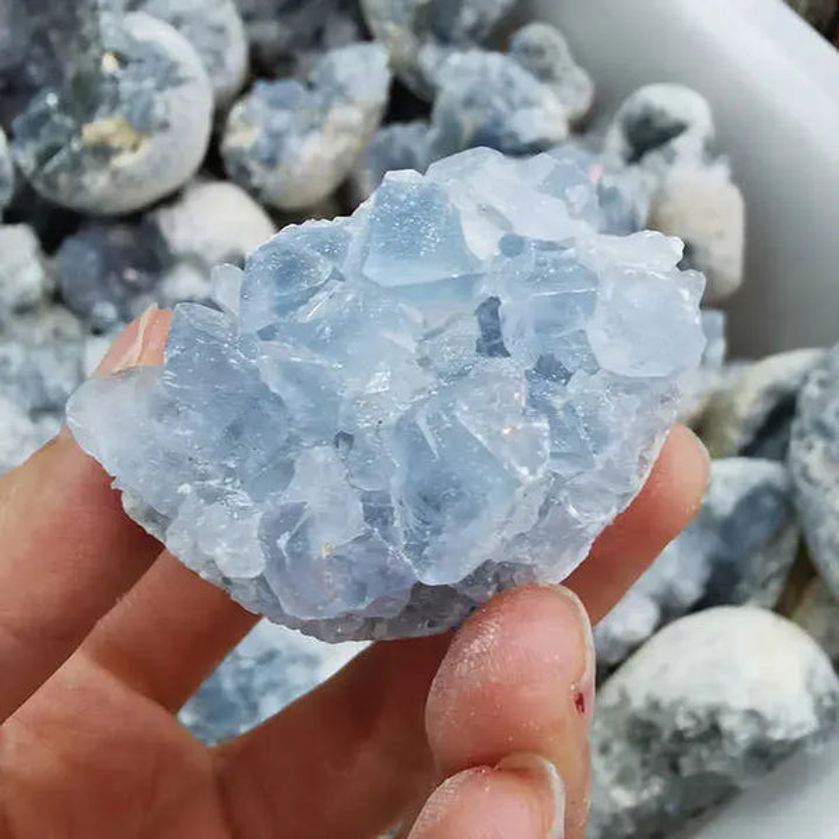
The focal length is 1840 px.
Tell me the distance from the viewpoint to the mineral specimen at (404, 402). Reply in plain English.

The mineral specimen at (404, 402) sits about 195 mm away.

Give the depth of the spot at pixel (730, 557) relative to the camera. Reply in plain English.

Approximately 290 mm.

How much distance separates the camera from the spot at pixel (592, 483)? Reply in plain English.

200 mm, roughly.

Tell me how far into the scene the spot at pixel (158, 376) sits, measured from the camera. Reply in plain English.

That's 202 mm.

I want to know how far the spot at pixel (571, 653) is from the camera. Reply in plain English.

I'd say 195 mm.

